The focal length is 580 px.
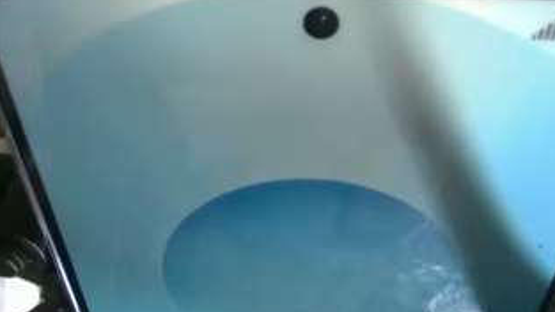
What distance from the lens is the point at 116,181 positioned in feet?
0.24

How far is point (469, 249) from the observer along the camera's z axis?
7.6 cm

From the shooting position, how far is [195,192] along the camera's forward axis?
0.07 m

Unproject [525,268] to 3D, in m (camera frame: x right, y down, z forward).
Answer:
(0.034, 0.015, 0.077)

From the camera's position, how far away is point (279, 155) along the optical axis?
6.8 cm

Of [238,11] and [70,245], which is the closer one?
[238,11]

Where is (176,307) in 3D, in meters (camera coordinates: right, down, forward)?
(-0.014, 0.022, 0.085)

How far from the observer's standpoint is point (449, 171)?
6.8 centimetres

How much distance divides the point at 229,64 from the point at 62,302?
48 mm

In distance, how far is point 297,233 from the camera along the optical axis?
0.08 m

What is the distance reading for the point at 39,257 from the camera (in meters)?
0.45

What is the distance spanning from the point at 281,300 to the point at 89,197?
0.03 metres

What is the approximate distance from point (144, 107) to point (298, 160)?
0.74 inches

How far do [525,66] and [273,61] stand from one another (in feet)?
0.09

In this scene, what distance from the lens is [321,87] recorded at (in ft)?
0.20

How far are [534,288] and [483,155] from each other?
0.98 inches

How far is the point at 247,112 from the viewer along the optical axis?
6.4 cm

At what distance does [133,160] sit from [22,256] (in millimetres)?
419

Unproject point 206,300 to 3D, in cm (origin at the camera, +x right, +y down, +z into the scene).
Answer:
(-1.0, 2.0, 8.4)
